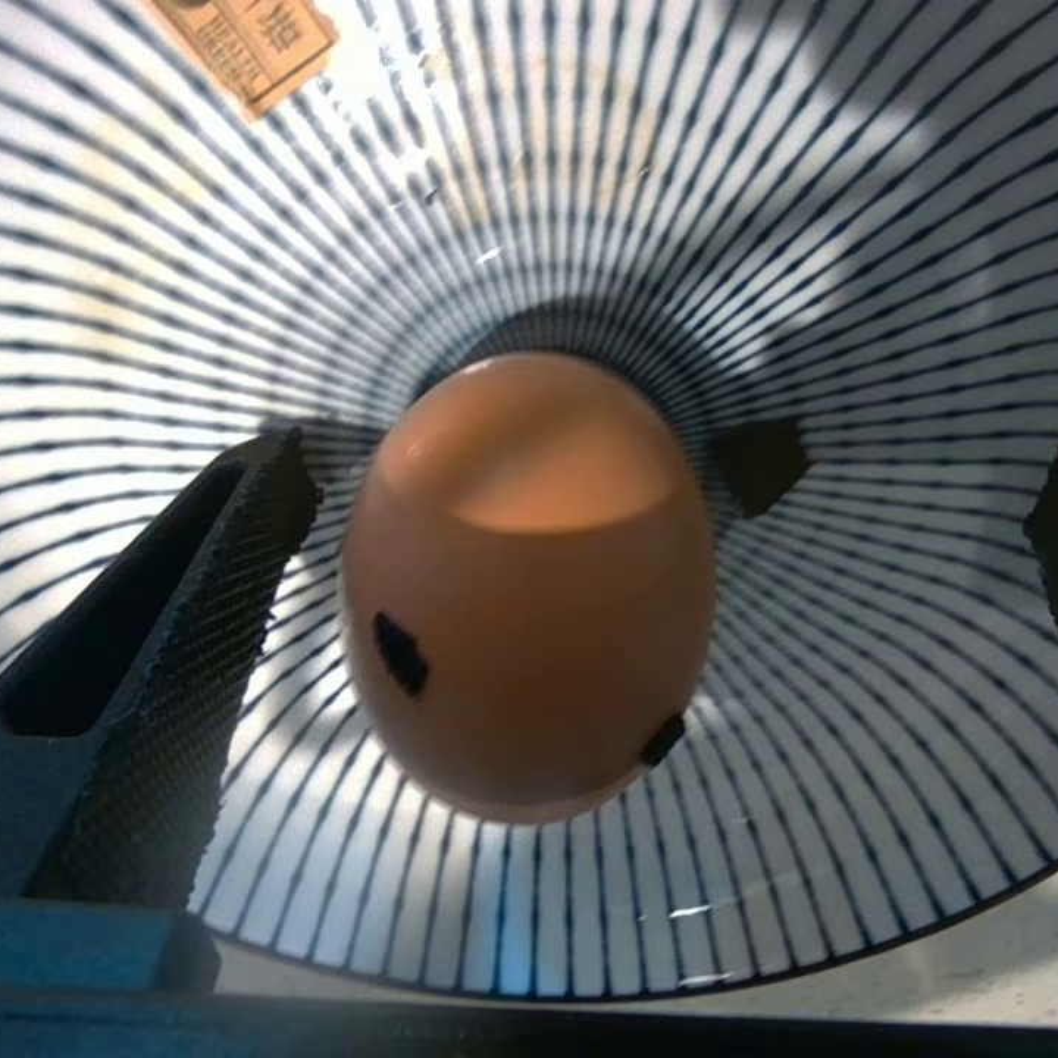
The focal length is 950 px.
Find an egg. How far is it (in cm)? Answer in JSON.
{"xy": [529, 589], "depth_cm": 9.6}
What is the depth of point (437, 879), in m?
0.161
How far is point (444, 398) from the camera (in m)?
0.101
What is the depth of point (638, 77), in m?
0.107
